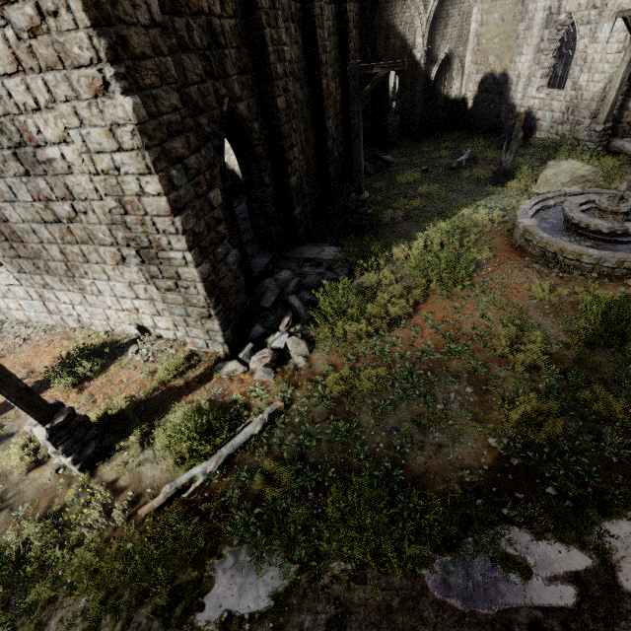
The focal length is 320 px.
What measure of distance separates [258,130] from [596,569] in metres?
10.1

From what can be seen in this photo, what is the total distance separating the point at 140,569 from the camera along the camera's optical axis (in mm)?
4406

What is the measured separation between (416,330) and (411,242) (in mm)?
4121

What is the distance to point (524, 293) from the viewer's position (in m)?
7.31

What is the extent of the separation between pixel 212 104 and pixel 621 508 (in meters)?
9.40

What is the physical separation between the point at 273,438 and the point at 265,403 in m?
0.77

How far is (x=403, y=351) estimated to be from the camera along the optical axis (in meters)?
6.50

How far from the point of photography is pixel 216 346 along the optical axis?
7.35m

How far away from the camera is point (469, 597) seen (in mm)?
3641

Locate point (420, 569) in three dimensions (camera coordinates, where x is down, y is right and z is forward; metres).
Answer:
(3.15, 1.30, 3.91)

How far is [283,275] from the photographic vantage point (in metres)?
8.77

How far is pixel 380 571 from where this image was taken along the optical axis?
3.96 meters

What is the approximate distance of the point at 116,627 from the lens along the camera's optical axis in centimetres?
397

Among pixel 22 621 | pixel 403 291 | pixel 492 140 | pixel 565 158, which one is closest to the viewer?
pixel 22 621

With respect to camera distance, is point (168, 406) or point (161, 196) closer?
point (161, 196)

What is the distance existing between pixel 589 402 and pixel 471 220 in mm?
7052

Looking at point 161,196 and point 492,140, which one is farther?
point 492,140

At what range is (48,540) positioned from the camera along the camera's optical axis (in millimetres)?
4930

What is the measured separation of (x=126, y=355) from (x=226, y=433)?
4.12m

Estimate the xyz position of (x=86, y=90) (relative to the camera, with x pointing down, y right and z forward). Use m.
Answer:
(-3.02, -3.08, 4.23)

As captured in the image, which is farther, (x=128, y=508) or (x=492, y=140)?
(x=492, y=140)

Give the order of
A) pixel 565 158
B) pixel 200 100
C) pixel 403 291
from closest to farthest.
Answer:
pixel 200 100, pixel 403 291, pixel 565 158

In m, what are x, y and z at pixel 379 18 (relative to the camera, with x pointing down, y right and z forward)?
(-16.80, 3.59, 17.83)
